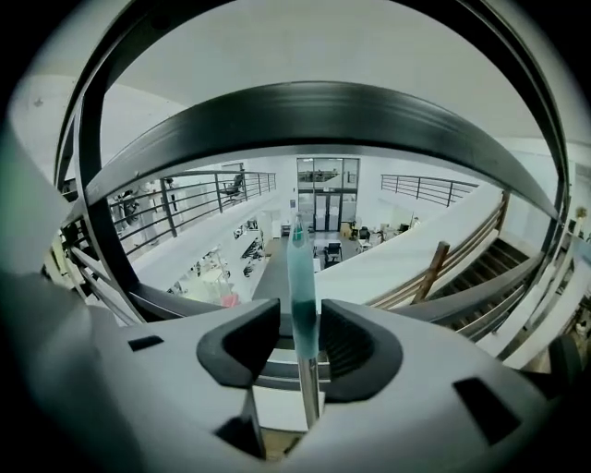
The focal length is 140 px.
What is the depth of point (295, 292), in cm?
9.8
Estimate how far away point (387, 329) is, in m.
0.06
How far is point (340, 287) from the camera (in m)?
1.90
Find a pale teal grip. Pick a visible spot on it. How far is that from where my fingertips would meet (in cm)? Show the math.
Where the fingertips would meet: at (291, 297), depth: about 10.7 cm
Pale teal grip: at (300, 260), depth: about 10.0 cm
Ahead = object depth - fingertip depth = 10.0 - 10.7 = -0.7 cm
Right of the fingertips: about 0.8 cm
Down from the fingertips: about -3.3 cm
Straight-line distance = sqrt(ahead^2 + right^2 + down^2) = sqrt((-0.7)^2 + 0.8^2 + (-3.3)^2) = 3.5 cm
